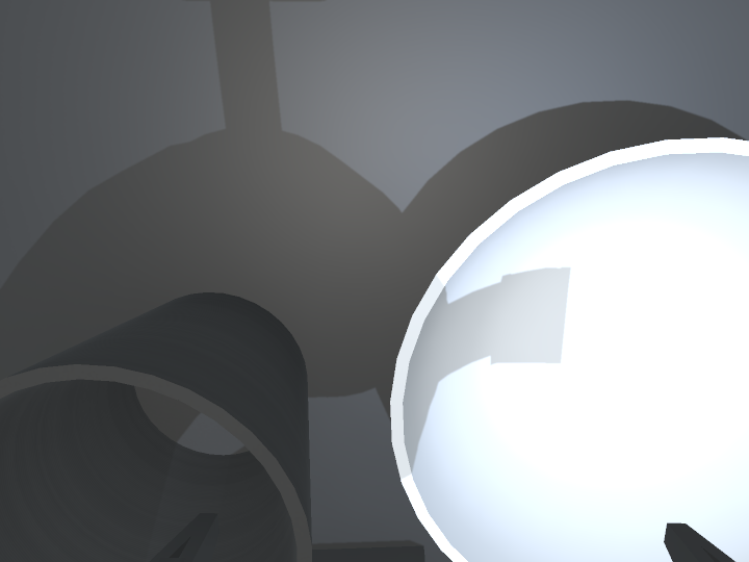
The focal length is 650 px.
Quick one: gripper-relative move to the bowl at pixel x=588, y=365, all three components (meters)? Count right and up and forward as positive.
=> +0.048, +0.002, +0.070
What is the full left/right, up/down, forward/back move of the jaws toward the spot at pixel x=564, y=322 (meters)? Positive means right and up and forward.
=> +0.040, +0.015, +0.071
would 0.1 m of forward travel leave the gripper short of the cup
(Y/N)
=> N
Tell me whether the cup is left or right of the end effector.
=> left
